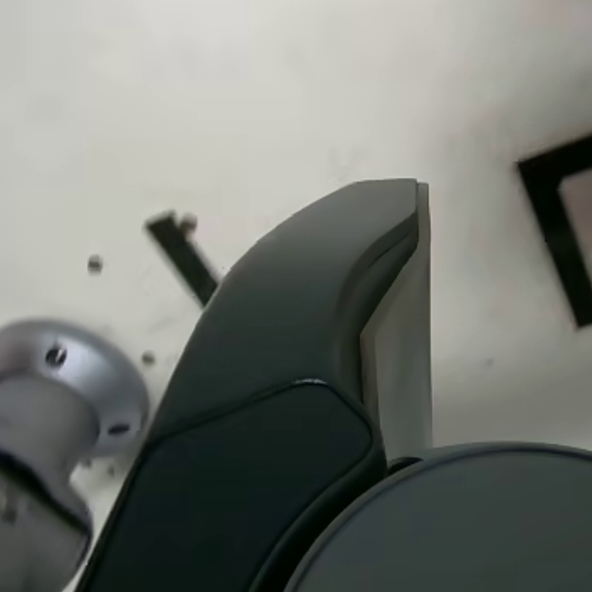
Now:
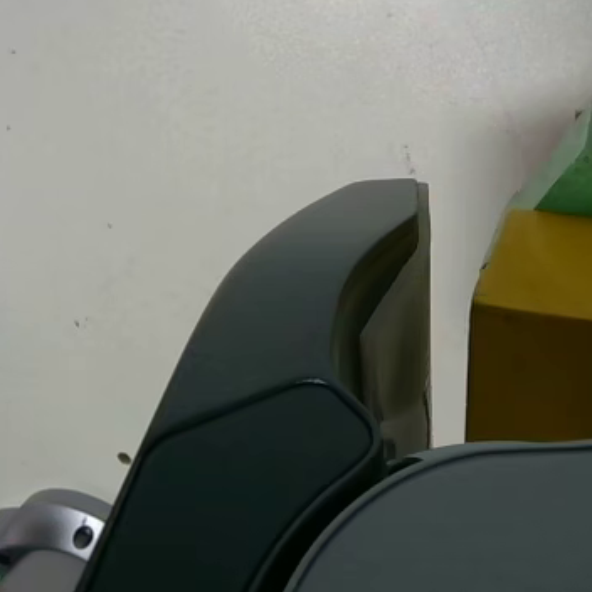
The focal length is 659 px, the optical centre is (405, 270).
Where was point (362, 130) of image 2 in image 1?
out of view
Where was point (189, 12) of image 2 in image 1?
out of view
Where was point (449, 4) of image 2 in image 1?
out of view
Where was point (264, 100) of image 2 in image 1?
out of view
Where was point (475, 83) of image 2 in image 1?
out of view
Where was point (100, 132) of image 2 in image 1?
out of view
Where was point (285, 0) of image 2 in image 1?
out of view
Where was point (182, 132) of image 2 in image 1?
out of view
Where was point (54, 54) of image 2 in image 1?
out of view
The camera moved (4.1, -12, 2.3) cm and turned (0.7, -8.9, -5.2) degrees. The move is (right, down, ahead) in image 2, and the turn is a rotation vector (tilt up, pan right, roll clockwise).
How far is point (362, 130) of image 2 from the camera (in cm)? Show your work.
In image 1: out of view, so can't triangulate
Depth ≈ 22.8 cm
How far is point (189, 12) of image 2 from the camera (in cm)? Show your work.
In image 1: out of view, so can't triangulate
Depth ≈ 22.3 cm
